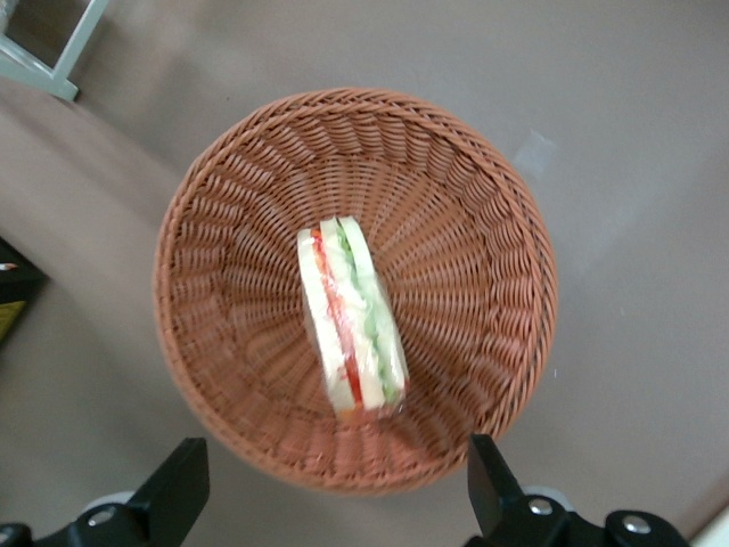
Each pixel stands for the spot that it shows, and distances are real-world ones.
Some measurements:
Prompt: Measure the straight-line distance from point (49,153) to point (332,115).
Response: approx. 10.6 inches

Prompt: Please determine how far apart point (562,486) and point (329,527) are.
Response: approx. 8.1 inches

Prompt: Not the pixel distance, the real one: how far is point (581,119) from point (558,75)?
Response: approx. 1.5 inches

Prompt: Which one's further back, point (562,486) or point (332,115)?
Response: point (562,486)

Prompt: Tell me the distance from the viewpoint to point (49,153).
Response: approx. 15.3 inches

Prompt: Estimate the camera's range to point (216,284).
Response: approx. 14.5 inches

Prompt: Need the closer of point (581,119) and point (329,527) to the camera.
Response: point (581,119)

